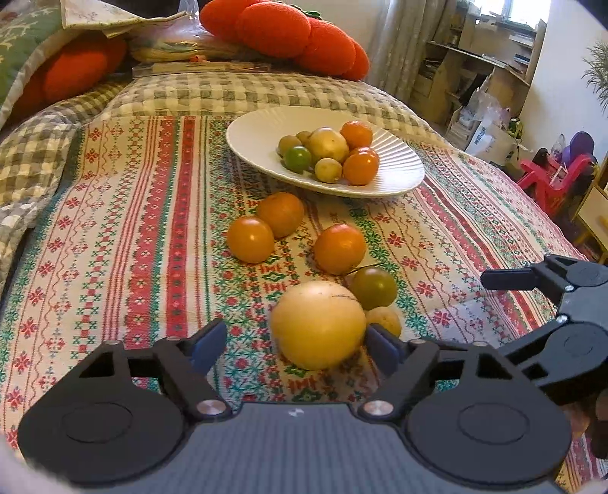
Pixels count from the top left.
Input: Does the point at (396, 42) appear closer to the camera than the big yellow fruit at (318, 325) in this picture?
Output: no
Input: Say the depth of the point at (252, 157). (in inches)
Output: ~9.8 in
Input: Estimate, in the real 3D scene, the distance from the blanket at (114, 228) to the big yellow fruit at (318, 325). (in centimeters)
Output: ~19.7 cm
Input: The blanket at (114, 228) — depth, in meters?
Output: ~0.213 m
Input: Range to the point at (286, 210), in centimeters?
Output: ~21.6 cm
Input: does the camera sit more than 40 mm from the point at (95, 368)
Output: yes
